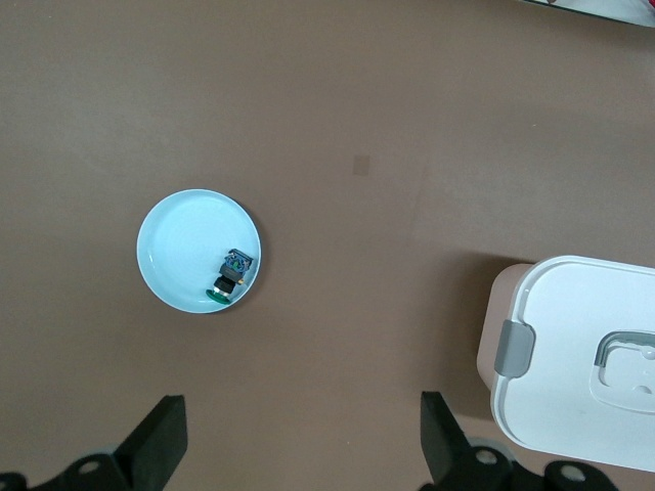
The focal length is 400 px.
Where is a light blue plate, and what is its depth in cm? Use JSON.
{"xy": [175, 247], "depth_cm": 60.3}
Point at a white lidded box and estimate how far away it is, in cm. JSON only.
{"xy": [583, 358], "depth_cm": 45.3}
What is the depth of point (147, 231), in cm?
59.3
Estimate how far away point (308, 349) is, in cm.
61.5
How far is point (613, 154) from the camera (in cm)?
59.0
